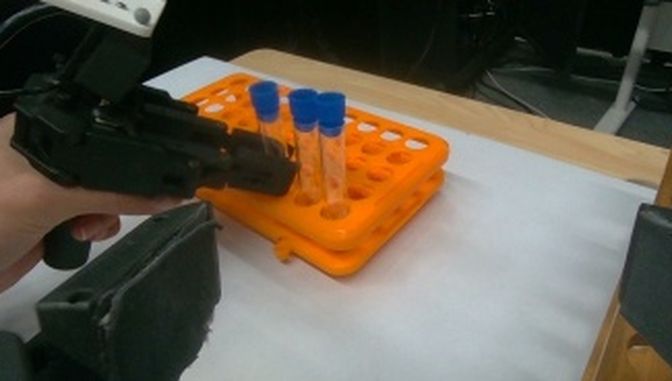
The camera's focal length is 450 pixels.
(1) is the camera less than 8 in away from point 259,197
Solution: no
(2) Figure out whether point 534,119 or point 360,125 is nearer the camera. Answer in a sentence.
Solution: Point 360,125 is nearer.
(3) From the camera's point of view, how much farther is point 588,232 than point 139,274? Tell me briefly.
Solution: Estimated 8.9 in.
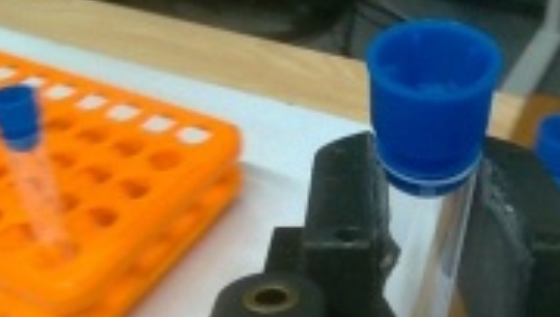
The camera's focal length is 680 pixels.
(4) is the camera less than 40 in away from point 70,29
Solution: yes
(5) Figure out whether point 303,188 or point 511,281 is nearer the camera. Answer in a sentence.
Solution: Point 511,281 is nearer.
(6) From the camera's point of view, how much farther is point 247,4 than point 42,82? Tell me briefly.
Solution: Estimated 52.0 in.
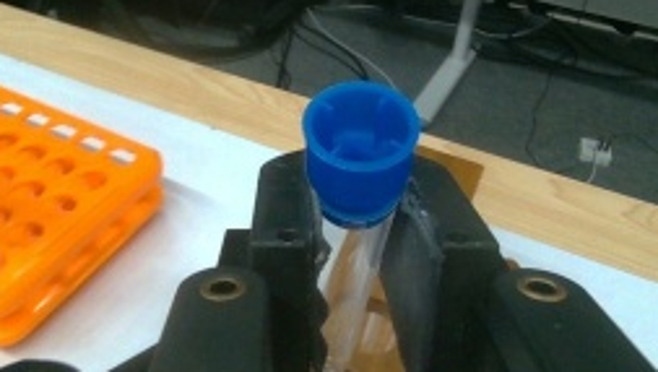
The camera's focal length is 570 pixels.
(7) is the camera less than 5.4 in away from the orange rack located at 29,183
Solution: no
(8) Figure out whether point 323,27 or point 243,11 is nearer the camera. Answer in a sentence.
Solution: Point 243,11 is nearer.
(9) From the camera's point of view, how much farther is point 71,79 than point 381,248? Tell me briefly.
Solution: Estimated 14.0 in.
